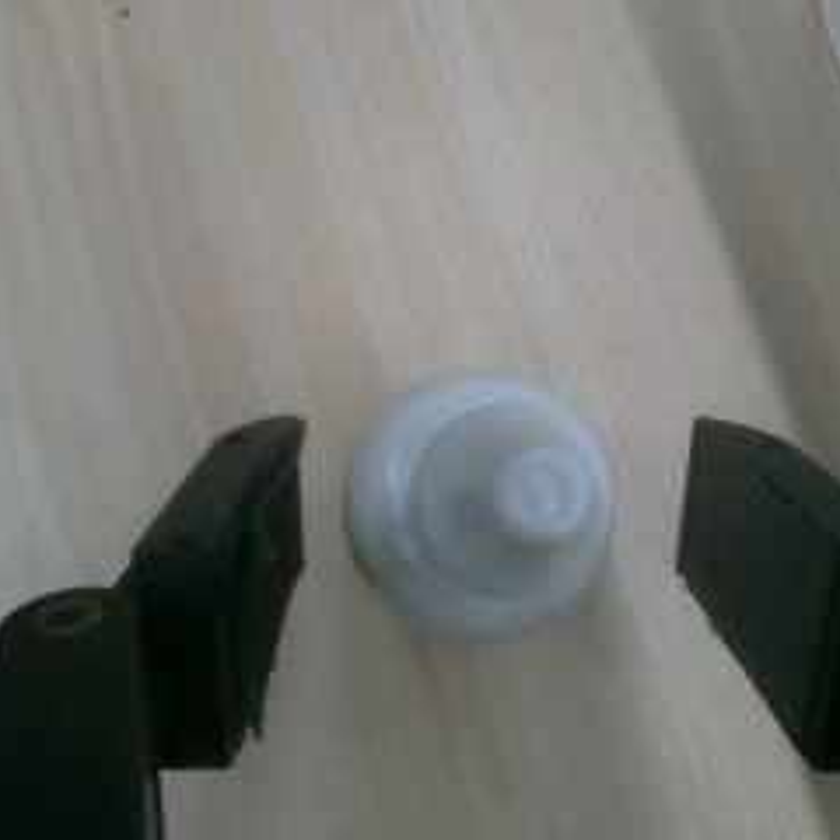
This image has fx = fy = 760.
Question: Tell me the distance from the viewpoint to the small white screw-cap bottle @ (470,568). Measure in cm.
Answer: 12.4 cm.

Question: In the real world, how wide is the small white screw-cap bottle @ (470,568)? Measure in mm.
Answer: That'd be about 46 mm.

